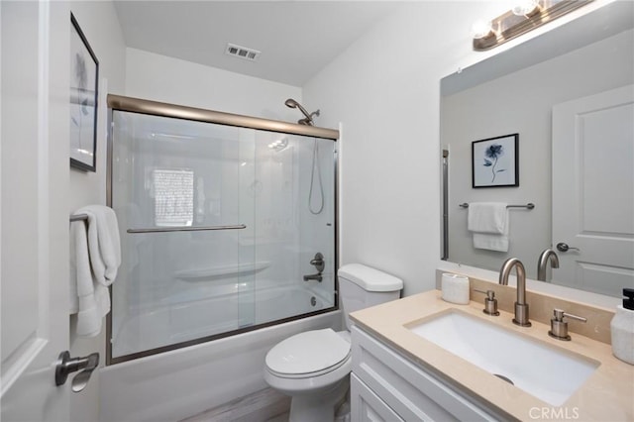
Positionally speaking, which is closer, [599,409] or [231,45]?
[599,409]

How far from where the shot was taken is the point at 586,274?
33.1 inches

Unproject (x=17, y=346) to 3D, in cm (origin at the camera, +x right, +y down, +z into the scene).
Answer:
(-43, 19, 36)

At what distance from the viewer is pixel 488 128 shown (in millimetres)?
1104

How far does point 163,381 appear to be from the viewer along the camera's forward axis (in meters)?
1.43

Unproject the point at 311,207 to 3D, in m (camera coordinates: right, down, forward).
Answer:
(-0.05, -0.03, 2.22)

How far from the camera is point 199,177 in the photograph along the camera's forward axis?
191 centimetres

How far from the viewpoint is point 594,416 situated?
500mm

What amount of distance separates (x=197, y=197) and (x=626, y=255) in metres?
2.17

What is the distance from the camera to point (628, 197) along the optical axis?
0.75 m

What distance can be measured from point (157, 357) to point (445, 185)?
5.97 ft

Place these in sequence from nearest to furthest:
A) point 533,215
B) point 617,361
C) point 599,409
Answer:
point 599,409 → point 617,361 → point 533,215

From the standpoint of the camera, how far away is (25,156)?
39 cm

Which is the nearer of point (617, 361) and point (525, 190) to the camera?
point (617, 361)

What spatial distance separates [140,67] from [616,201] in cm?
276

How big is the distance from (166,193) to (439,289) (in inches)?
71.6

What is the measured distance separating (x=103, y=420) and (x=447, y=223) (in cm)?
200

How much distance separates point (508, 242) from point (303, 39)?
5.82 ft

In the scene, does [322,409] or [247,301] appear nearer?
[322,409]

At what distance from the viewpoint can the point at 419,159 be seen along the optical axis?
1.36 meters

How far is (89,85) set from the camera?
1.09 m

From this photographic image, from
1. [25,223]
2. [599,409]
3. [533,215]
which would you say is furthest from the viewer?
[533,215]

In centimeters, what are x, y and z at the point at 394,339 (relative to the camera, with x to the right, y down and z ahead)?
(24, 39, 77)
